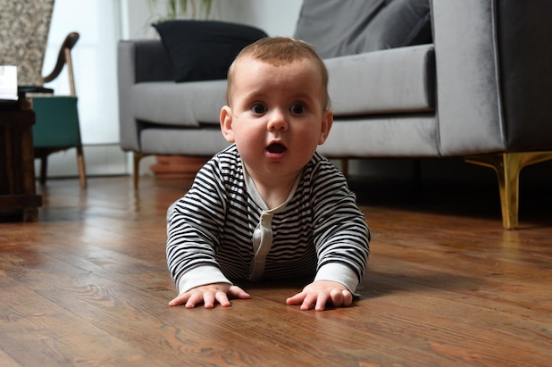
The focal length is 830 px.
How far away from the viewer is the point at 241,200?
124 cm

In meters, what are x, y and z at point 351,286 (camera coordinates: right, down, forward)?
(0.10, 0.14, 1.13)

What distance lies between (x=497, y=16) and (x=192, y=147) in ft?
5.20

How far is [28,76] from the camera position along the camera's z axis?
3.78 meters

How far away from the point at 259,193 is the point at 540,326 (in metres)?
0.46

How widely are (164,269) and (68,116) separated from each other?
2.58 metres

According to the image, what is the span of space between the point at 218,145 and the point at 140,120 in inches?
24.3

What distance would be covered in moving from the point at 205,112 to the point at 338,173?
1.80m

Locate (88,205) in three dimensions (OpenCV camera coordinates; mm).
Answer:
(-652, 78, 2889)

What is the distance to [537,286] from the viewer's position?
3.99 feet

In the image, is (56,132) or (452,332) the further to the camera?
(56,132)

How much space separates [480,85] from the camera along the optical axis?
1.93 meters

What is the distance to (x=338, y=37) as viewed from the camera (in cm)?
297

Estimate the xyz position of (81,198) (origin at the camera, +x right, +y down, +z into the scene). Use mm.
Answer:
(-758, 59, 3237)

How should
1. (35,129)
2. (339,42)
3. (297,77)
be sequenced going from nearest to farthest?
(297,77) → (339,42) → (35,129)

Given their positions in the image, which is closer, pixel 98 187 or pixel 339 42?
pixel 339 42

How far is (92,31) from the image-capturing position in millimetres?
4646

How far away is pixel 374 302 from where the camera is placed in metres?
1.12

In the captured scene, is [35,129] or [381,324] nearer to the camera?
[381,324]

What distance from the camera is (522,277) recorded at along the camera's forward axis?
1.30m

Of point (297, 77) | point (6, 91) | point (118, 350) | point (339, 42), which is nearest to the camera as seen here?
point (118, 350)

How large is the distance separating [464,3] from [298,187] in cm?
90

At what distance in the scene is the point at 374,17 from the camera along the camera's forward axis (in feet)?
9.13
